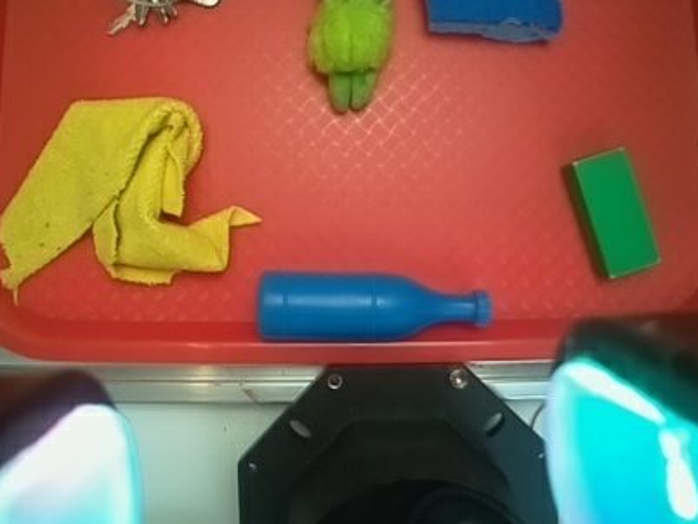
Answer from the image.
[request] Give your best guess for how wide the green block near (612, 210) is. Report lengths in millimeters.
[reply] Something like 35 mm.
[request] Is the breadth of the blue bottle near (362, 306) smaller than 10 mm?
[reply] No
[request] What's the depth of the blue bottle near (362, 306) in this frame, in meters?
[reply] Estimated at 0.271 m.
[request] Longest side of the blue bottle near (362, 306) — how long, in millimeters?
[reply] 112 mm, roughly.
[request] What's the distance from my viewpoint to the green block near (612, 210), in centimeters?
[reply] I'd estimate 28.7 cm.
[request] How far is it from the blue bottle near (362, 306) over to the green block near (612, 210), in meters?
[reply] Estimated: 0.136 m.
